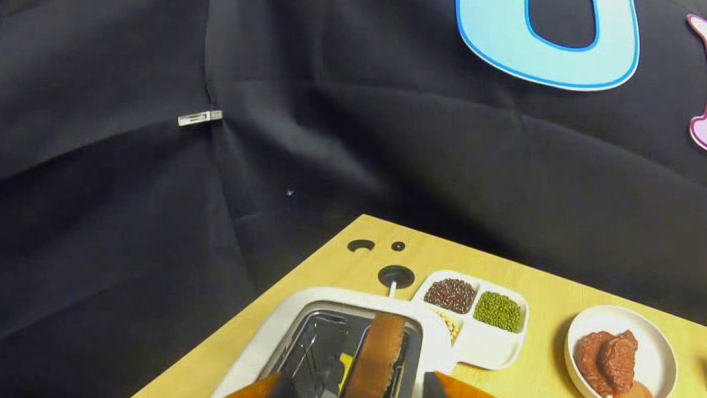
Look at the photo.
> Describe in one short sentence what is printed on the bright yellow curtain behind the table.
The curtain-like backdrop behind the table is black, not bright yellow.
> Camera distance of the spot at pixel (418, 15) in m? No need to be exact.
Around 0.44 meters
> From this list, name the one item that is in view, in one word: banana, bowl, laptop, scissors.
Bowl
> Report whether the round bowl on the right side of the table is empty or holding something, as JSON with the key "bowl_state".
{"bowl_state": "holding something"}
